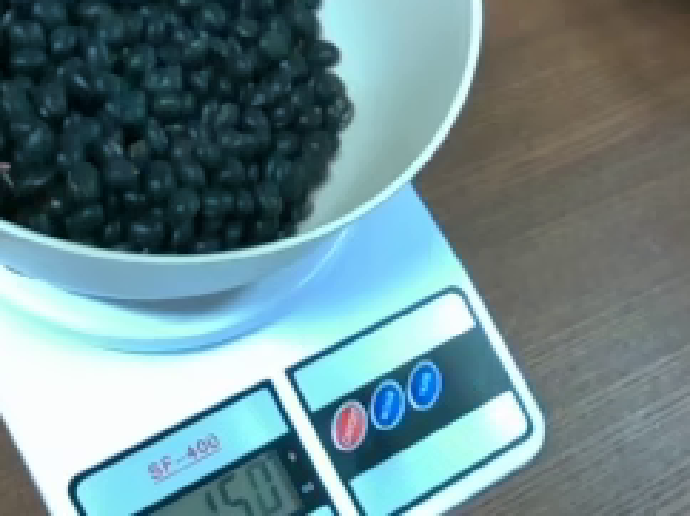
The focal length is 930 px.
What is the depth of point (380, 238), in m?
0.299
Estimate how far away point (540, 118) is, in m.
0.359
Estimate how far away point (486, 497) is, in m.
0.309
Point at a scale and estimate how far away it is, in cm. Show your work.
Pixel: (263, 423)
Edges: (14, 441), (433, 220)
Size in the image = √((433 − 14)² + (441 − 220)²) = 474 px
Physical size ≈ 15.0 cm
Distance from the camera = focal length × physical size / size in the image = 930 × 15.0 / 474 = 29.4 cm
